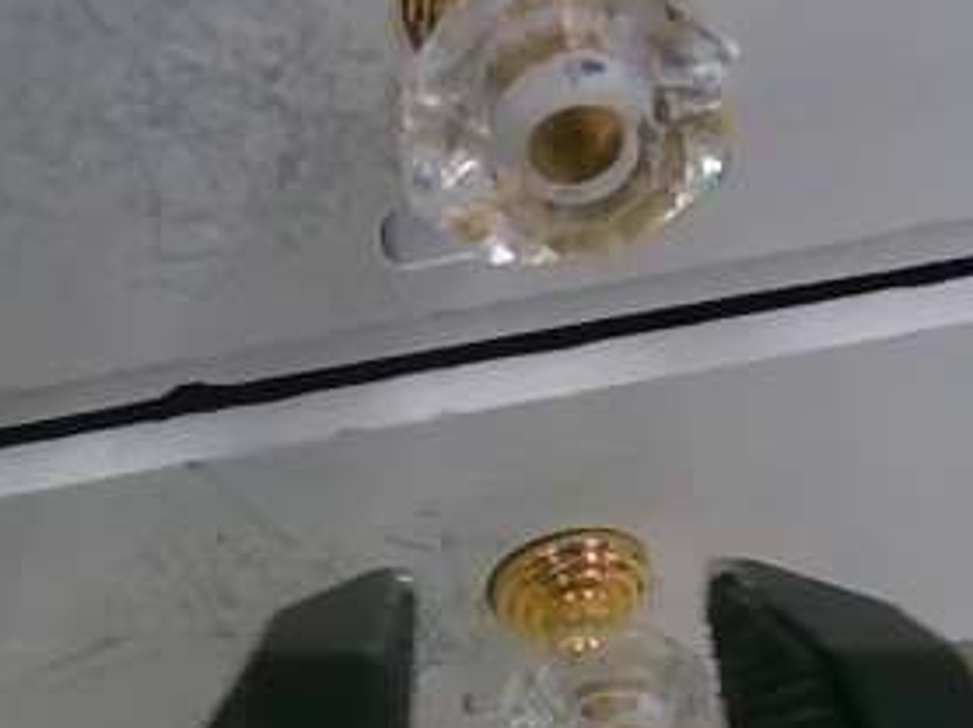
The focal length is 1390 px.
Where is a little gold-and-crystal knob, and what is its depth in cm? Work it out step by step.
Location: (561, 85)
Opposite edges: (407, 68), (729, 68)
Apparent size = 729 − 407 = 322 px
True size ≈ 1.7 cm
Distance from the camera = focal length × true size / apparent size = 1390 × 1.7 / 322 = 7.3 cm
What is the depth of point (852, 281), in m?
0.11
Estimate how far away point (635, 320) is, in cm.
10.5
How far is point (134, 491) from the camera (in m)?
0.10
